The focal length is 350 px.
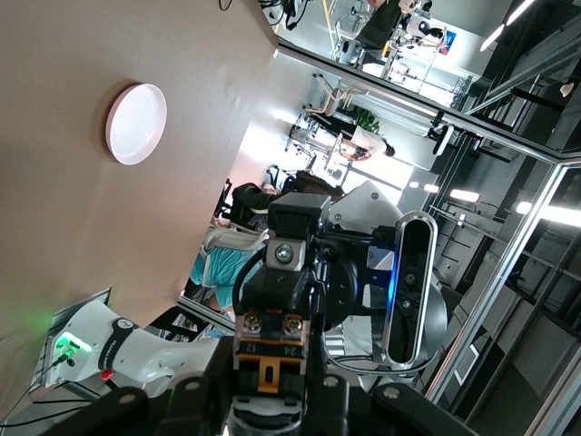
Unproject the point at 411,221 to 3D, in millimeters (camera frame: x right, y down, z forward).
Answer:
(87, -1, 259)

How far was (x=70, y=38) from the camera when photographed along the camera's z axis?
547 mm

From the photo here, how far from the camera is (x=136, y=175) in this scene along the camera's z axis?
0.872 m

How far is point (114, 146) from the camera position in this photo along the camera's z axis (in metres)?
0.735

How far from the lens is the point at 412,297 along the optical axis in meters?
0.270

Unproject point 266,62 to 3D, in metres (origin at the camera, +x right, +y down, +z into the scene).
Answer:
(-0.107, -0.628, 1.378)

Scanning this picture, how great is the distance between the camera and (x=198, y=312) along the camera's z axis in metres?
1.573

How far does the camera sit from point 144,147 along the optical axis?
2.753 feet

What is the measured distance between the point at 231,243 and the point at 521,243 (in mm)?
1527

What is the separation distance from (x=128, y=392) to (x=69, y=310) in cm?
89.1

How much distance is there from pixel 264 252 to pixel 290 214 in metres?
0.023

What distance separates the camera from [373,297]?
0.981 feet

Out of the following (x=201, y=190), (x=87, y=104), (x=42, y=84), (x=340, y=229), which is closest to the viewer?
(x=340, y=229)

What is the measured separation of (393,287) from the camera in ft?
0.893

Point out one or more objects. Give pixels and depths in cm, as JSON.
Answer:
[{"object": "switch", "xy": [272, 359], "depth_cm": 14.0}]

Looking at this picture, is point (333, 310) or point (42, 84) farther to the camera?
point (42, 84)

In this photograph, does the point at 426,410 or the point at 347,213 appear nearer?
the point at 426,410

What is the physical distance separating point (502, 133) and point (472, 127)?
4.25 inches
